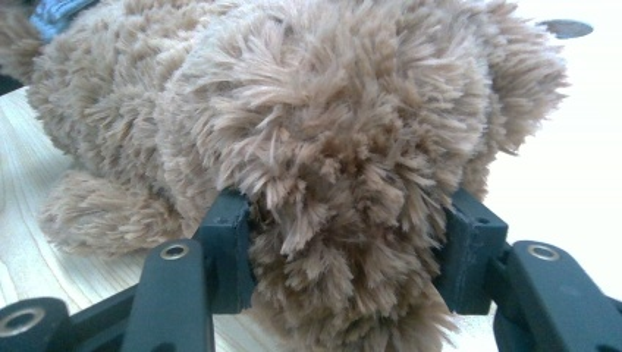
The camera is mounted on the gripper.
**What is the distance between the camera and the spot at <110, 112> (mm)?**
158 millimetres

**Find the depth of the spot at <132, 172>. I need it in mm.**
161 millimetres

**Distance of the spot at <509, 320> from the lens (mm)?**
66 millimetres

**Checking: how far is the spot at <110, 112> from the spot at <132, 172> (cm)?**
3.2 centimetres

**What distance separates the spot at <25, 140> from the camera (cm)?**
34.0 centimetres

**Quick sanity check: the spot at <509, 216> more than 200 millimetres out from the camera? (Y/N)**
N

